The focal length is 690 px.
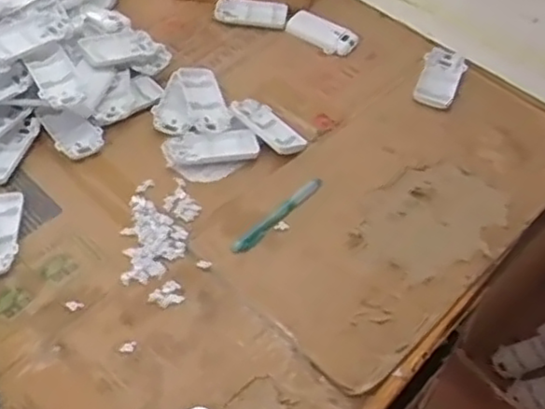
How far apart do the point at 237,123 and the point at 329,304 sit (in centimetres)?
23.5

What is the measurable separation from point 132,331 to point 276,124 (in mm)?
279

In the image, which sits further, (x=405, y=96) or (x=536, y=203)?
(x=405, y=96)

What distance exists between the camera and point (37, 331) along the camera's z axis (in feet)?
2.012

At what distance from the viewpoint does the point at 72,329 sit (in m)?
0.616

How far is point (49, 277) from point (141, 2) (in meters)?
0.432

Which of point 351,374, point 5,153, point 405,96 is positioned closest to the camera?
point 351,374

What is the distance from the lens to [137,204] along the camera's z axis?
2.279 feet

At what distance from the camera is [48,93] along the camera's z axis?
0.712 metres

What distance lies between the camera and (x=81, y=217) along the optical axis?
0.686 m

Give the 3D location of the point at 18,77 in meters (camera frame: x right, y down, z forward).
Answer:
(-0.276, -0.137, 0.736)

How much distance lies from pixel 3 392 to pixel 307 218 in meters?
0.322

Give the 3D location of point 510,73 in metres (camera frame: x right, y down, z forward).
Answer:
(0.283, -0.156, 0.816)

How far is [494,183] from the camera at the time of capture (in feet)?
2.428

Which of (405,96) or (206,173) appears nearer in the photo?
(206,173)

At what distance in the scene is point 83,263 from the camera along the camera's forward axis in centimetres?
65.5

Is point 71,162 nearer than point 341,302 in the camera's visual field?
No

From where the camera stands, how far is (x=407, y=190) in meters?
0.733

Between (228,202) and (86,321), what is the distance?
0.596ft

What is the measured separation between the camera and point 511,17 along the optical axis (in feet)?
2.936

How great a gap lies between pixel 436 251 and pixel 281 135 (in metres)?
0.205

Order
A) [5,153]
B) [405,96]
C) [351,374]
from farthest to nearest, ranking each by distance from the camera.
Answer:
[405,96] > [5,153] > [351,374]

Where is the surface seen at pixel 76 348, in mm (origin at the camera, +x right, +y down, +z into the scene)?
(-173, 127, 607)
